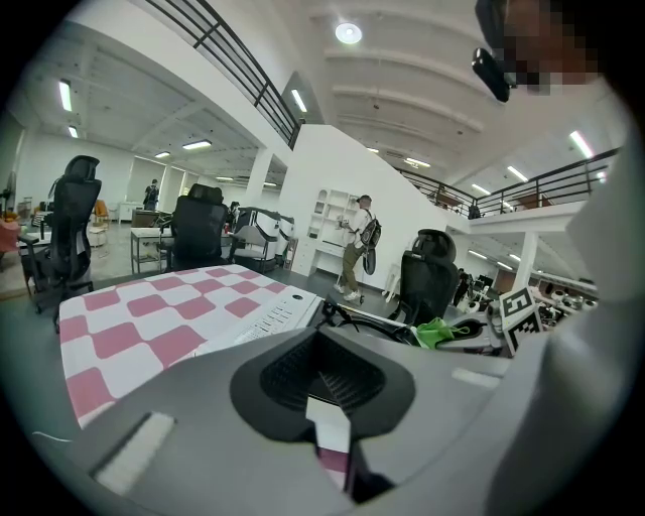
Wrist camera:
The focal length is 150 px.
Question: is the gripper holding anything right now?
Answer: No, nothing is visibly held in the gripper.

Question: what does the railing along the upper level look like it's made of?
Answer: It looks like dark painted metal.

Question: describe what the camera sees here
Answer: A fisheye view of a large white open-plan office with black office chairs, a pink and white checked surface in front, a person with a backpack walking past some shelves, and an upper level with dark railings.

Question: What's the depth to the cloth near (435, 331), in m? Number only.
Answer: 0.22

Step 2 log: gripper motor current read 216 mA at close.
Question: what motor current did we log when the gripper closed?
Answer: The logged gripper motor current was 216 mA.

